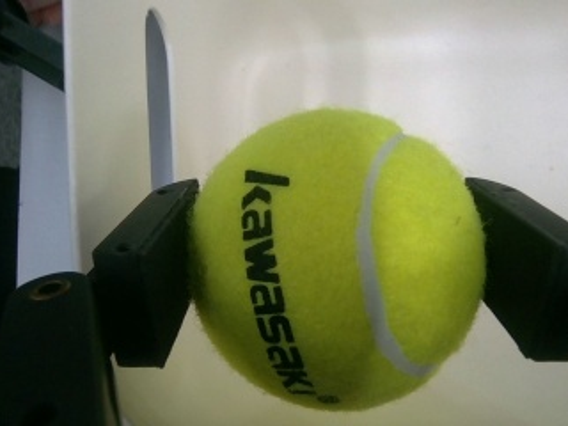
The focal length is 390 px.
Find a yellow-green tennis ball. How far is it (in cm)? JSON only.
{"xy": [338, 236], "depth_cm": 7.0}
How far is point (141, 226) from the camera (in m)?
0.08
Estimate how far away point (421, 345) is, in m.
0.07
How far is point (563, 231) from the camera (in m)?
0.07
